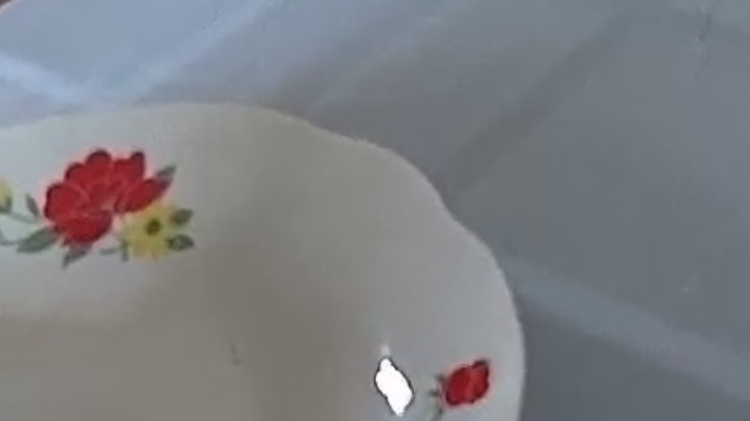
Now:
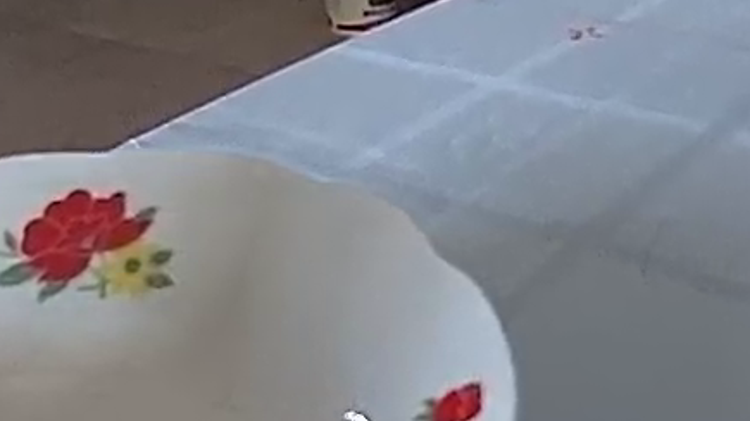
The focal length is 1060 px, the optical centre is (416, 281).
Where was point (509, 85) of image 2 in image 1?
out of view
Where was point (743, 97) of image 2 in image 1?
out of view
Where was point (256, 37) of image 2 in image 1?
out of view
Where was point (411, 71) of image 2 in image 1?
out of view
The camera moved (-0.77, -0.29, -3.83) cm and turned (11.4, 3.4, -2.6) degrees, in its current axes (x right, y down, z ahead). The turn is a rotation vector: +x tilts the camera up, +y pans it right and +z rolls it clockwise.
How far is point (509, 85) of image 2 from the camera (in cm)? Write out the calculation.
Match in image 1: out of view, so can't triangulate
Estimated depth ≈ 44.9 cm
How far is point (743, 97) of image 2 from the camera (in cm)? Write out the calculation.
Match in image 1: out of view, so can't triangulate
Estimated depth ≈ 42.6 cm
